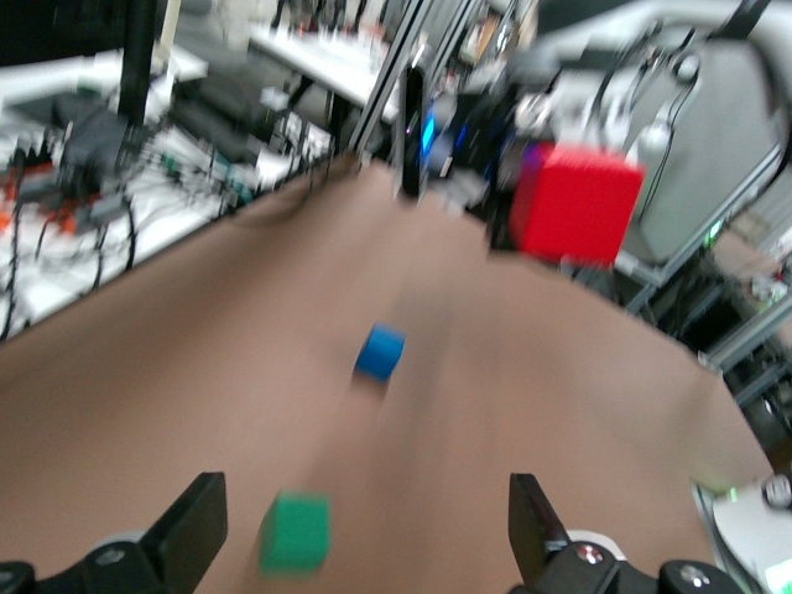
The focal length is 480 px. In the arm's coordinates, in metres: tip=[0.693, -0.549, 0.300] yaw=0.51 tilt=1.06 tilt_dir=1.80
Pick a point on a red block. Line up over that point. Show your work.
Red block: at (576, 202)
Going straight down, the gripper lands: below the image
Gap right in the image ≈ 0.090 m
Gap up in the image ≈ 0.159 m
Image right, in the arm's axes = (cos(yaw), sin(yaw)) = (cos(0.51), sin(0.51)) = (0.873, 0.488)
Image up, in the arm's axes = (-sin(yaw), cos(yaw)) = (-0.488, 0.873)
Move = gap right × image right + gap up × image up = 0.090 × (0.873, 0.488) + 0.159 × (-0.488, 0.873) = (0.001, 0.183) m
Target = tip + move = (0.693, -0.549) + (0.001, 0.183) = (0.694, -0.366) m
Length of the move = √(0.001² + 0.183²) = 0.183 m
Already lined up (within 0.02 m)? 0.183 ≥ 0.02, so no
